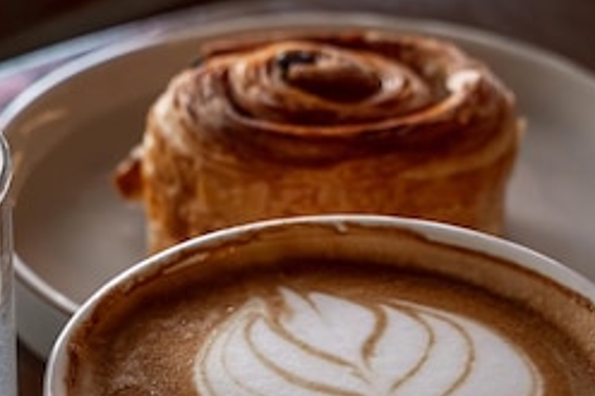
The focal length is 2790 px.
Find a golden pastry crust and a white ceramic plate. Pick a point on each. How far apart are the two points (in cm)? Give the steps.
Golden pastry crust: pixel (322, 135), depth: about 60.1 cm
White ceramic plate: pixel (557, 181), depth: about 65.2 cm
Gap across the image: about 5.9 cm
Depth gap = 65.2 - 60.1 = 5.1 cm
Total distance = sqrt(gap across the image^2 + depth gap^2) = sqrt(5.9^2 + 5.1^2) = 7.8 cm
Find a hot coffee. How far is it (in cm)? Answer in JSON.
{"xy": [358, 392], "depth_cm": 45.8}
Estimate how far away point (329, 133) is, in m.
0.602
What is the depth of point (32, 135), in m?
0.659
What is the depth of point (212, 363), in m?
0.470
